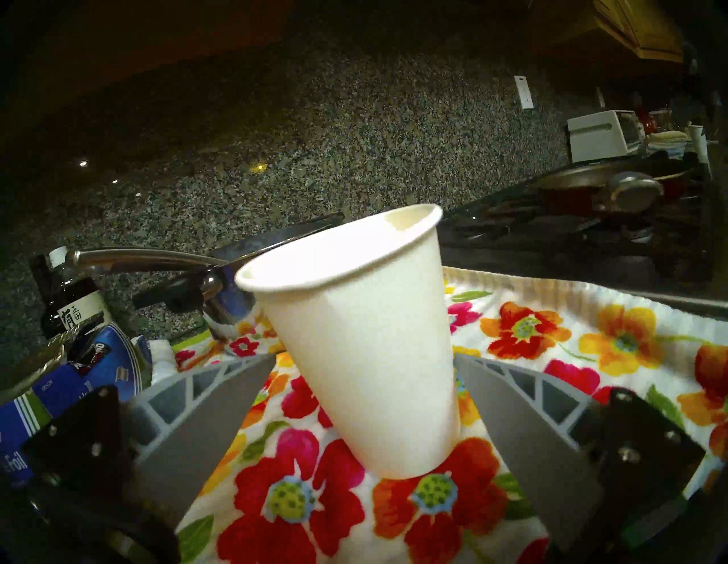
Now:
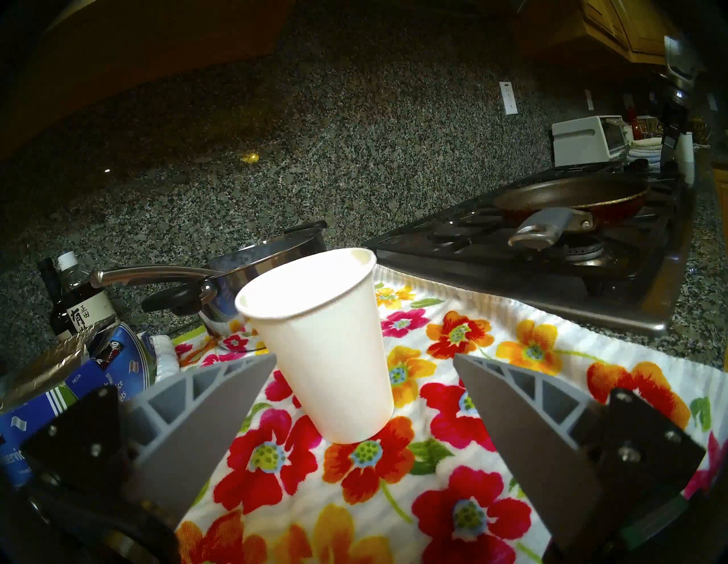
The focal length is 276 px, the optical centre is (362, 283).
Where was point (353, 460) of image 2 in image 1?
[416, 504]
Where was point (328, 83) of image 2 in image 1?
[341, 72]
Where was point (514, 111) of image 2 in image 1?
[530, 105]
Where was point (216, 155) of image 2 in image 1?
[223, 145]
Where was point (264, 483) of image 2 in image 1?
[288, 539]
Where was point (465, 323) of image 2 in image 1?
[531, 315]
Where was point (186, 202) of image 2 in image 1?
[190, 195]
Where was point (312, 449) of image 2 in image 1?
[353, 488]
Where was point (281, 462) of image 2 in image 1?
[310, 507]
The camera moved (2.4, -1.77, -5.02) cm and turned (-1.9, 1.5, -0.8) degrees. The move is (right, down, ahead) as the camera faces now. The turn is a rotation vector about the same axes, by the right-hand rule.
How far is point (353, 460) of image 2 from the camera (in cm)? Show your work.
Match in image 1: (416, 504)
Lens distortion: too large to triangulate
Estimated depth ≈ 15.8 cm
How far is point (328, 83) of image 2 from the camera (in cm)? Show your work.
Match in image 1: (341, 72)
Lens distortion: too large to triangulate
Estimated depth ≈ 55.6 cm
